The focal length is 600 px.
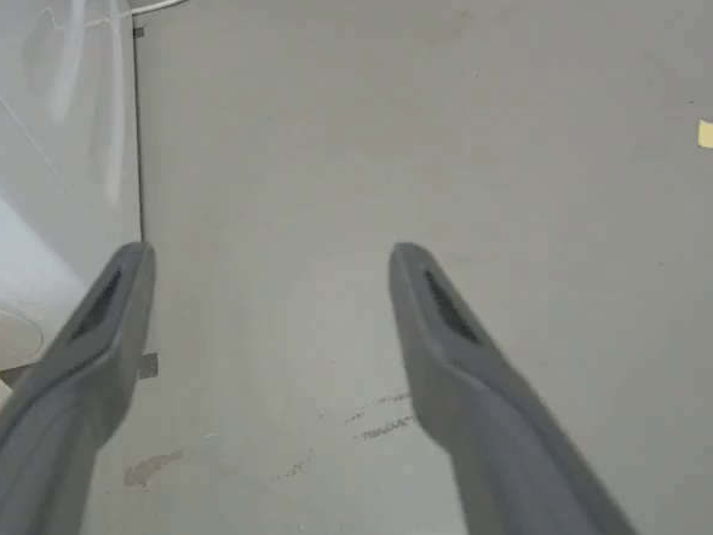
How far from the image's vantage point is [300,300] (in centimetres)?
48.7

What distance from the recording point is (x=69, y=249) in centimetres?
34.1

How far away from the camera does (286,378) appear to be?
1.491ft

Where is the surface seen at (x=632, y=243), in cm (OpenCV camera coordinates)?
(20.9, -2.0, 49.6)

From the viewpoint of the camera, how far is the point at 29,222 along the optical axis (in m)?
0.302

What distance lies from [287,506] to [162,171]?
33.6 centimetres

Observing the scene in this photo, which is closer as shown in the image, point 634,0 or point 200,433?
point 200,433

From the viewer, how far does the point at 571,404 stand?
17.19 inches

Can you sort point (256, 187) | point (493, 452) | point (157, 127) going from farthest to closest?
point (157, 127) → point (256, 187) → point (493, 452)

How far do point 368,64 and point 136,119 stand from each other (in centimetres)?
25.6

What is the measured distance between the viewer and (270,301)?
0.489m

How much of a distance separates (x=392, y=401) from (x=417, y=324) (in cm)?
35.6

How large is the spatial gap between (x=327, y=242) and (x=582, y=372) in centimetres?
21.3

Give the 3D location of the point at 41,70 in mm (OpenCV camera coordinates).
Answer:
(-207, -130, 357)

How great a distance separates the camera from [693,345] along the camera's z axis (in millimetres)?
453

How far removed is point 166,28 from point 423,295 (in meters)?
0.691

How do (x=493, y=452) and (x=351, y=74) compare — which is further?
(x=351, y=74)

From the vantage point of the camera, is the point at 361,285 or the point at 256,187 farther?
the point at 256,187

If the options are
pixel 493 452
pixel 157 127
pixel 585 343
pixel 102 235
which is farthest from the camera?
pixel 157 127

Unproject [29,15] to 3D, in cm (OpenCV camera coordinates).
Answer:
(-21.7, -16.9, 35.6)

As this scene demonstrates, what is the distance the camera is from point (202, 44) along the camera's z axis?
65.6 cm

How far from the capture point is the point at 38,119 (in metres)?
0.335

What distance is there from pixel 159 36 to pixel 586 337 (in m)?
0.554
